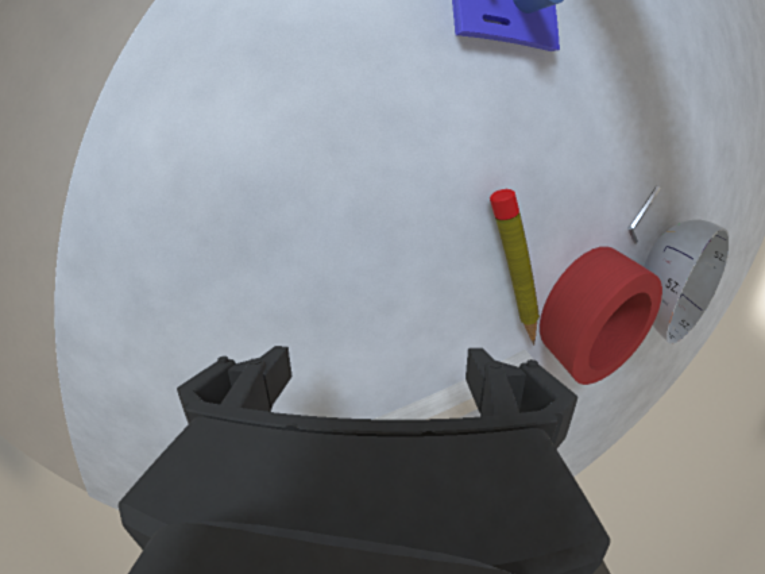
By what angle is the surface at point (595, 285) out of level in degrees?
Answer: 90
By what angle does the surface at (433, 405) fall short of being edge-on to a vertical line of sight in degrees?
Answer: 1
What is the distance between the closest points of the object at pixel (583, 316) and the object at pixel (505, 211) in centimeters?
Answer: 0.9
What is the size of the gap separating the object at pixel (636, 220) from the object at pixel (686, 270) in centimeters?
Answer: 2.5
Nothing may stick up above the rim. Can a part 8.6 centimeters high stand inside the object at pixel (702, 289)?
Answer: no
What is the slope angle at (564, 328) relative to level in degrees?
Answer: 90
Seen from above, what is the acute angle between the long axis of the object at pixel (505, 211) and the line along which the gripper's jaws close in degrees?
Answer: 66
